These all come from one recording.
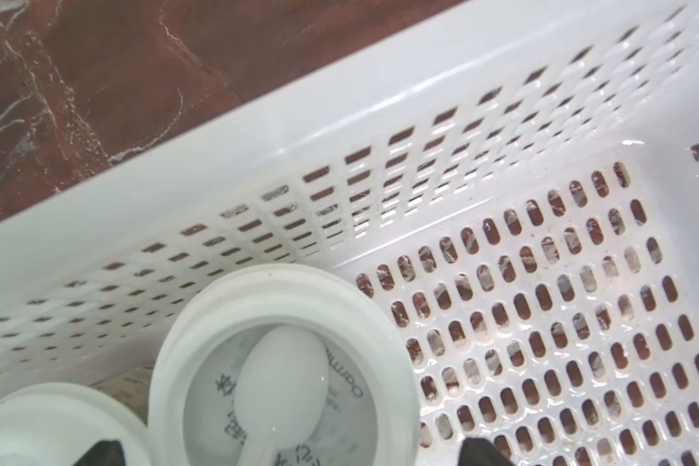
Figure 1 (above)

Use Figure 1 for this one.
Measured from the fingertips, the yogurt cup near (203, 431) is 0.025 m away.
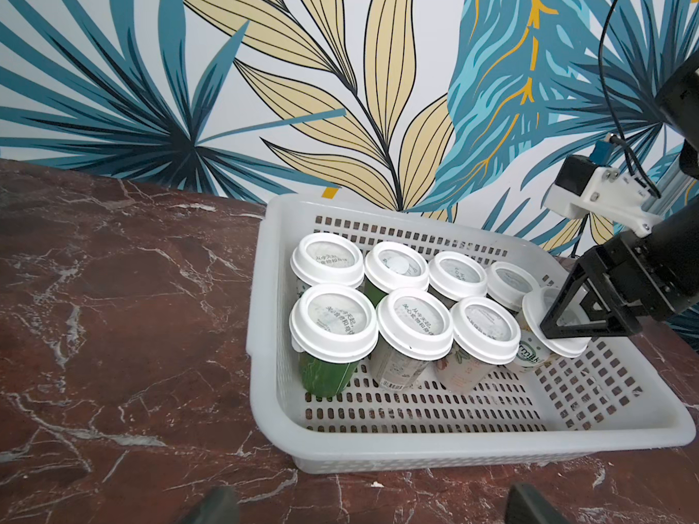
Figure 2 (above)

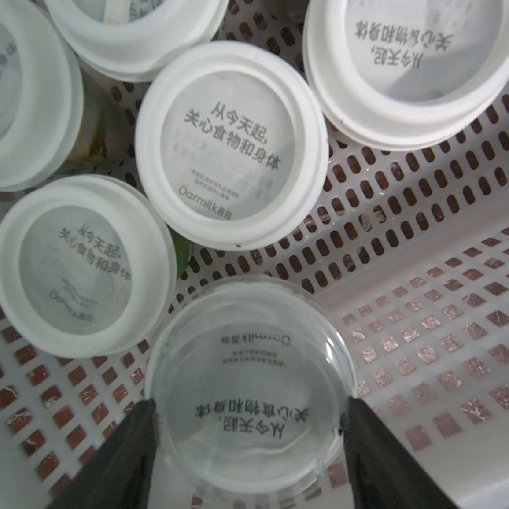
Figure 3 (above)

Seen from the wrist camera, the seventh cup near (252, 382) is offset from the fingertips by 0.001 m to the right.
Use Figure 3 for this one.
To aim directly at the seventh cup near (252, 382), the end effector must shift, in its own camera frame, up.
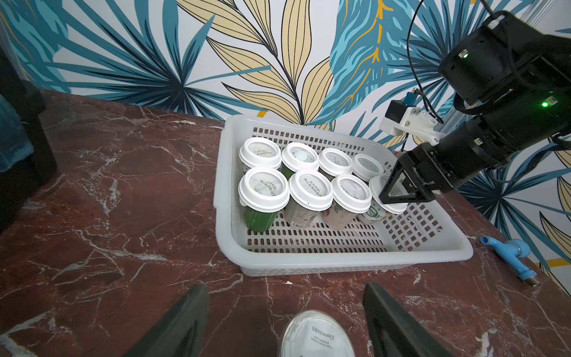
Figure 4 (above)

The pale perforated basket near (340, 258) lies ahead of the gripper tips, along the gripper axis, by 0.084 m.
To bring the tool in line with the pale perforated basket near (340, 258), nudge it right.
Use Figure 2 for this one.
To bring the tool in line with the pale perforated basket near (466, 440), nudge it right.
